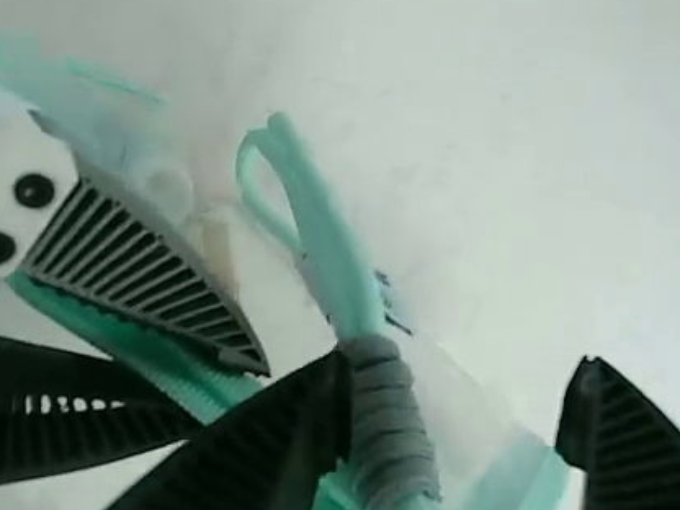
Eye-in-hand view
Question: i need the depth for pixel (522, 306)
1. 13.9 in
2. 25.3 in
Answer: 1

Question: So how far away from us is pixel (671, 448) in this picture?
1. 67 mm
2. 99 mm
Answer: 2

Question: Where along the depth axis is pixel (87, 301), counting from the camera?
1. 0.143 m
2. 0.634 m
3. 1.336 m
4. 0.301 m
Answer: 1

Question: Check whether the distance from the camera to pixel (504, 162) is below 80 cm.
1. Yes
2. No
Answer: 1

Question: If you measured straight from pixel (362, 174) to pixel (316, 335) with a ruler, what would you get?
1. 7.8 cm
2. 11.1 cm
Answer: 1

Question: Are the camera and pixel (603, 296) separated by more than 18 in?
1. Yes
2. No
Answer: 2

